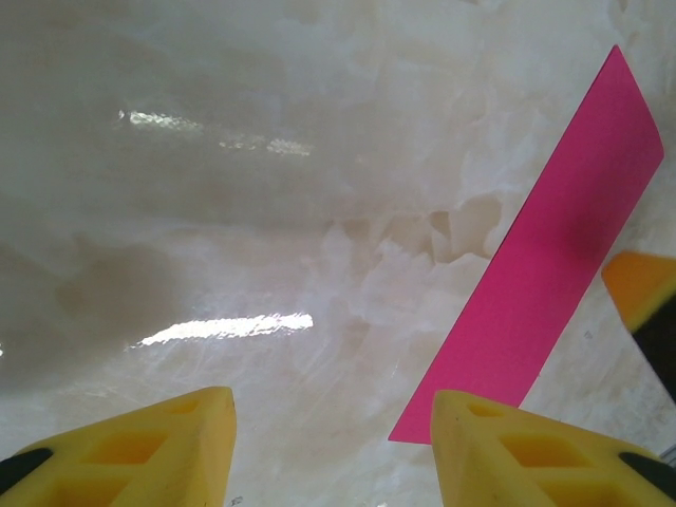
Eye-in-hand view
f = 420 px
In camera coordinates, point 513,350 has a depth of 214 mm.
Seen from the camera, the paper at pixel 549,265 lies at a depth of 203 mm.
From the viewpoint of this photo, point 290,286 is 125 mm away.
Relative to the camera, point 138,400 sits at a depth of 112 mm.
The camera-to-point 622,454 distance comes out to 63 mm.
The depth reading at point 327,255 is 128 mm.
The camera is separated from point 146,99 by 87 mm.
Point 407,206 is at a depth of 138 mm.
